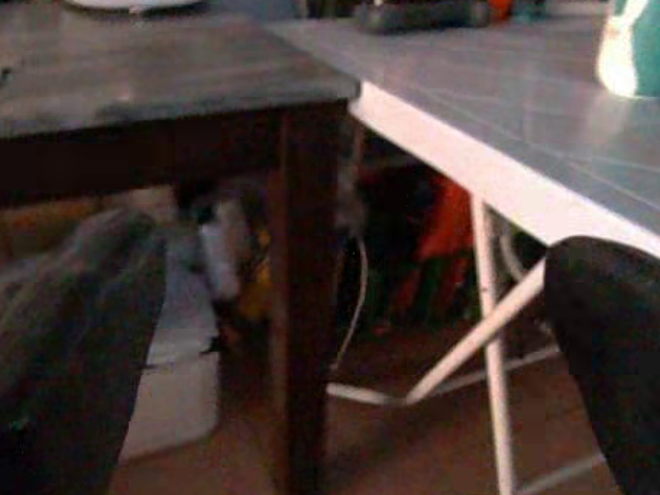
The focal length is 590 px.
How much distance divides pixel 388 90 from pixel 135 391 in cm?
47.7

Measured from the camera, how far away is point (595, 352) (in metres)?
0.087

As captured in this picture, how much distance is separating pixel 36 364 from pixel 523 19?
36.38 inches

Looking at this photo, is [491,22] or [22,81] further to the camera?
[491,22]

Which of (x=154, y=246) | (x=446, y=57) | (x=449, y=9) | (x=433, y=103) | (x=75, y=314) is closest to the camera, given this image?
(x=75, y=314)

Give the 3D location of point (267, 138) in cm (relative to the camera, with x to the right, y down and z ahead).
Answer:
(-6.2, -10.7, 56.2)

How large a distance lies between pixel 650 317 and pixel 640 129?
43.7 cm

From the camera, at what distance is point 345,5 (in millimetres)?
959

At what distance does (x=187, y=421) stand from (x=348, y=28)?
72.3 cm

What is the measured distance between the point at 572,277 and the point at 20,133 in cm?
47.2

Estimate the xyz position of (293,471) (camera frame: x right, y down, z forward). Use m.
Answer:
(-0.055, 0.327, 0.874)

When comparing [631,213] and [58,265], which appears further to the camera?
[631,213]

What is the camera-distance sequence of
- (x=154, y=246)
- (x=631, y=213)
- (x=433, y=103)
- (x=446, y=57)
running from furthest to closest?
(x=446, y=57)
(x=433, y=103)
(x=631, y=213)
(x=154, y=246)

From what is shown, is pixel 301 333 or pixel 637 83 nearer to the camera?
pixel 637 83

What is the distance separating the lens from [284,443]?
33.13 inches

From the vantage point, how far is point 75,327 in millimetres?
67

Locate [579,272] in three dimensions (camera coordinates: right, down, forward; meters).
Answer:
(0.039, 0.004, 0.091)

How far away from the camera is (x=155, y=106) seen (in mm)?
491

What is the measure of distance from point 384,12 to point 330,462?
733 mm

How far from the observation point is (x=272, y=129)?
55.9cm

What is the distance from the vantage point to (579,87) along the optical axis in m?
0.548

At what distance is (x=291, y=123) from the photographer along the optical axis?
1.831 ft

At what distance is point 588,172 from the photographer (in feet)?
1.240
